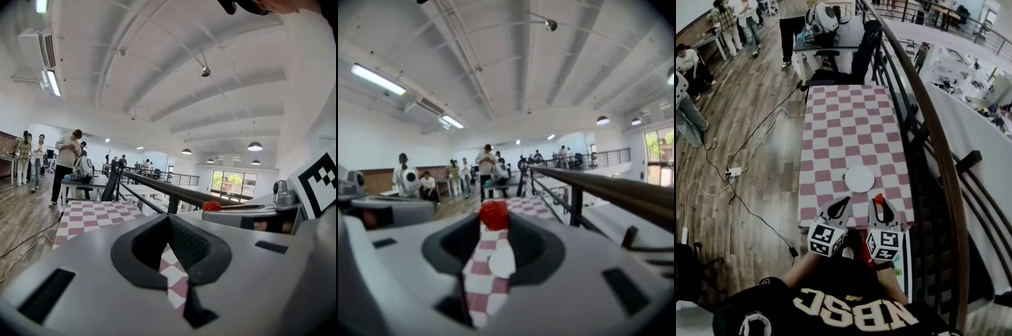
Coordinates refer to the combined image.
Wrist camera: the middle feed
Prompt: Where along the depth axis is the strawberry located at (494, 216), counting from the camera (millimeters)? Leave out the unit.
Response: 96

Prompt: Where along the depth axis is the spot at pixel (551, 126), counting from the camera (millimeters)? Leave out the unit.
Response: 4310

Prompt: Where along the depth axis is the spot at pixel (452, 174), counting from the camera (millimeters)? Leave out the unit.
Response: 3895

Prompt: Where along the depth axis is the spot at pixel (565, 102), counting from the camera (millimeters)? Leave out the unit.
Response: 3955

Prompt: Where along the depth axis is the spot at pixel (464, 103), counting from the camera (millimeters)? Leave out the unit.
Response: 2960

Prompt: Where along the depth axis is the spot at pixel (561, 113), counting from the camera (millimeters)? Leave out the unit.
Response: 4138

